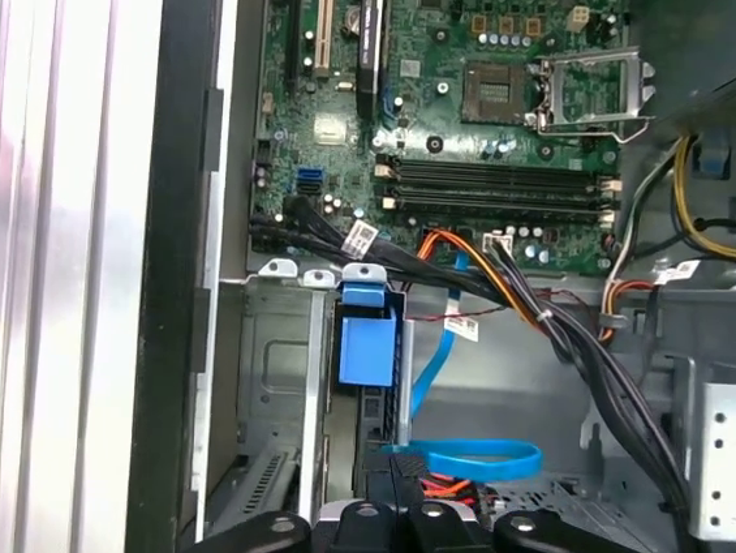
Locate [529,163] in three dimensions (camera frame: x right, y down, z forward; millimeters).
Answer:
(109, -76, 350)

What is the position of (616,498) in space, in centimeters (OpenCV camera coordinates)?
(16.0, 14.3, 33.2)

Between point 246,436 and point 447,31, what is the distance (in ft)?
1.013

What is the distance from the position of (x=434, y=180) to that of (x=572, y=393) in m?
0.177

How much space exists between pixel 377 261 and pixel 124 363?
0.676 feet

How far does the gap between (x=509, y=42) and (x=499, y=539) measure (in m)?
0.328

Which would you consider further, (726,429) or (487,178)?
(487,178)

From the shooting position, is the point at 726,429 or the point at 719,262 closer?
the point at 726,429

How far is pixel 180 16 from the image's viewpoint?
18.9 centimetres

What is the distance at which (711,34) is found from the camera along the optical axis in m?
0.273

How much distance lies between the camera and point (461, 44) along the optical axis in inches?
13.82

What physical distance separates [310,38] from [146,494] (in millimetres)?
288

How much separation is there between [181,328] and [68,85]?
0.921 ft

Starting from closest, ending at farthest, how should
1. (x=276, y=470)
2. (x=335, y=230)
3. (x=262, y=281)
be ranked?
(x=262, y=281)
(x=335, y=230)
(x=276, y=470)

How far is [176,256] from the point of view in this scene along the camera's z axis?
18.7 centimetres

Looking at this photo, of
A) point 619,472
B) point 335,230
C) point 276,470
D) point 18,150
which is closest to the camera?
point 335,230

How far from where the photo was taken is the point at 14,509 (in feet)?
1.168

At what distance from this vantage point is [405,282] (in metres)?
0.294

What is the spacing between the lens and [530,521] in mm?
113

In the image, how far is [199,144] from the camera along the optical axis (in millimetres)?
189

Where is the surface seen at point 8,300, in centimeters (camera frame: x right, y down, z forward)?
(-25.6, 1.7, 36.0)

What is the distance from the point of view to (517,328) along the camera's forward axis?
36.5cm

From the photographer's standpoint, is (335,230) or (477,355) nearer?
(335,230)
